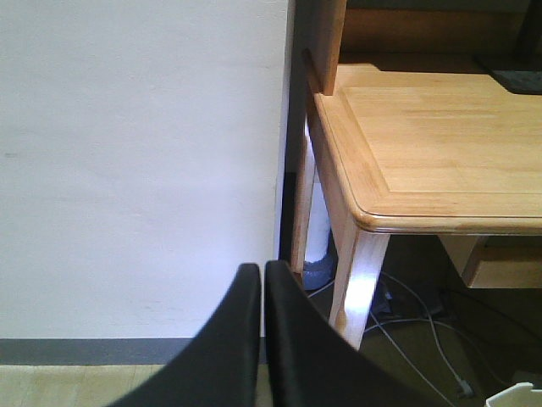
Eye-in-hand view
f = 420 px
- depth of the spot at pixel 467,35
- About 33.2 in.
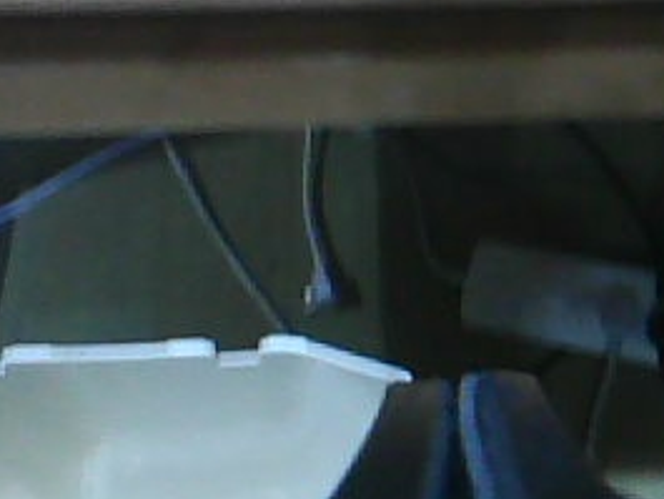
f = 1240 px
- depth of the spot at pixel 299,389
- About 26.8 in.
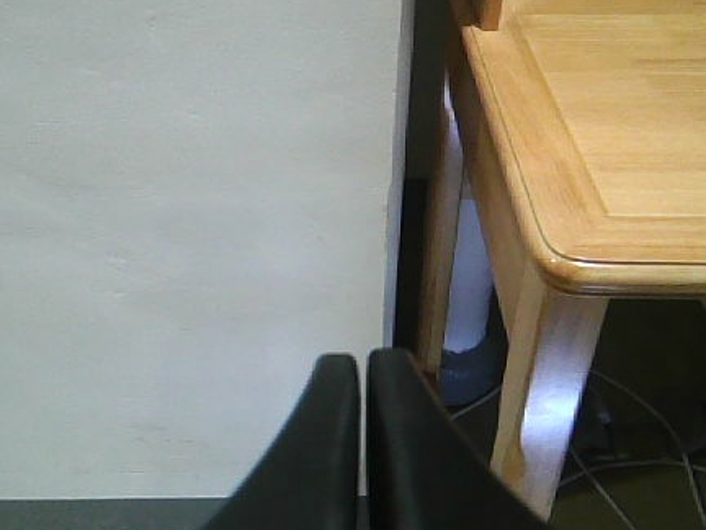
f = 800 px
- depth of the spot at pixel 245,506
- About 3.1 in.
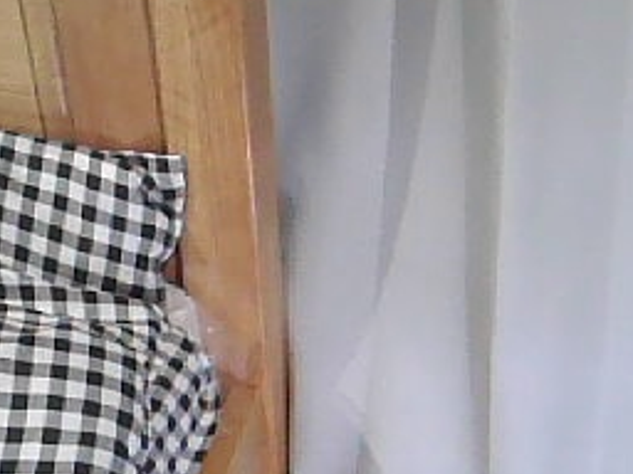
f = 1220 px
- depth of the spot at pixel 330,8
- About 37.5 in.
